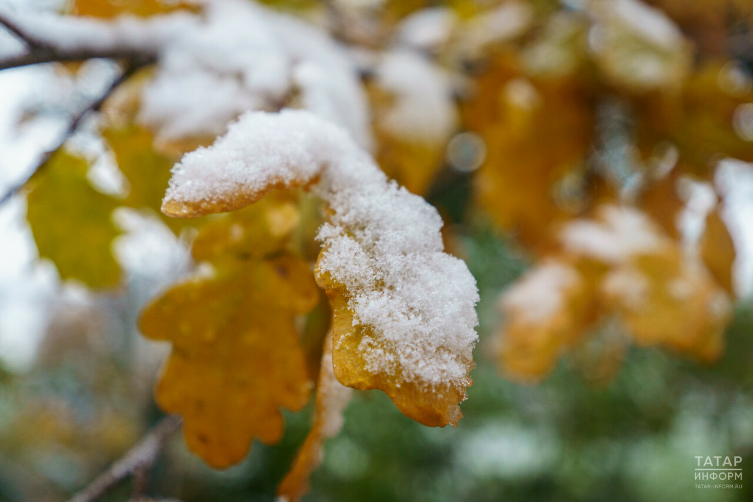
How wide does the hand have to open to take the orange leaf at (233, 353)?
A) 5.2 cm
B) 3.4 cm
A) 5.2 cm
Need depth of the orange leaf at (233, 353) from the camera.
A) 13.3 cm
B) 4.5 cm
C) 7.8 cm
A) 13.3 cm
